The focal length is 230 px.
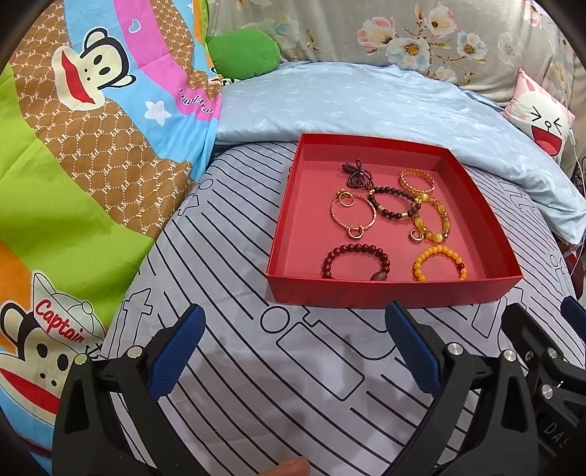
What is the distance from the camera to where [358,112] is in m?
0.390

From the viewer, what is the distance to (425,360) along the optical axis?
6.1 cm

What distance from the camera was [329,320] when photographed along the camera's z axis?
7.10 inches

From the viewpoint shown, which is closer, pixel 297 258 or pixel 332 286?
pixel 332 286

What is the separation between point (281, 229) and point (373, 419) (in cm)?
17.9

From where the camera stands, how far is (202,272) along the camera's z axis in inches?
8.63

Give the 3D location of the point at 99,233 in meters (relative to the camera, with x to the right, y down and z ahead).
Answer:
(-0.265, -0.007, 0.223)

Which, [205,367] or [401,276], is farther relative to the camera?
[401,276]

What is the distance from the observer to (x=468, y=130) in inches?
14.71

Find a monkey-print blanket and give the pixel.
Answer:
(73, 146)

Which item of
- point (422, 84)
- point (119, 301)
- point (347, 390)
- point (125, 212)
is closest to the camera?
point (347, 390)

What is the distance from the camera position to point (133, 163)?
27.7cm

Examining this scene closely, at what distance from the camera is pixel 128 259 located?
23.9cm

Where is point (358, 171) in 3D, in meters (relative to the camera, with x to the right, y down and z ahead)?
(0.090, -0.091, 0.294)

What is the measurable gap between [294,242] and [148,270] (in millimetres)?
174

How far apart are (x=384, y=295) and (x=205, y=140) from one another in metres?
0.384

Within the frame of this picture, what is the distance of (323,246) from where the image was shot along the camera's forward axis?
229mm

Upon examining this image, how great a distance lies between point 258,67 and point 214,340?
0.955 meters
